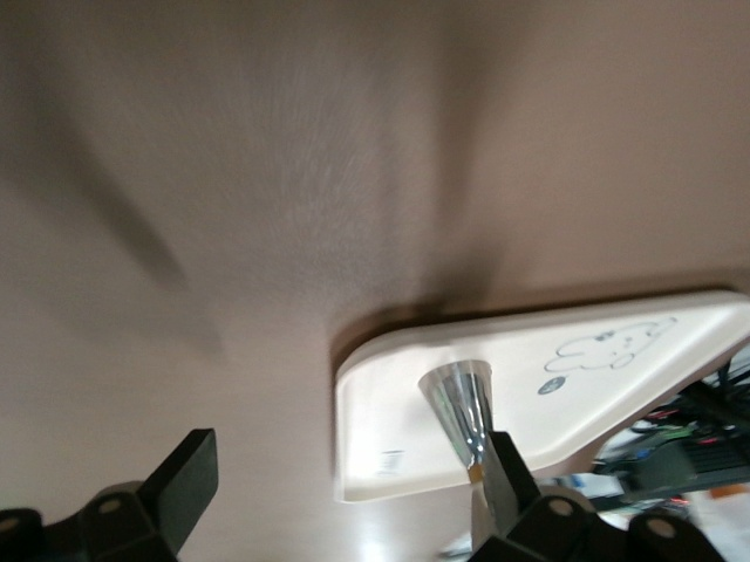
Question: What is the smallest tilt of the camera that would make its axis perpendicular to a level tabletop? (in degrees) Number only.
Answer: 54

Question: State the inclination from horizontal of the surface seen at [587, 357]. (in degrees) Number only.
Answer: 1

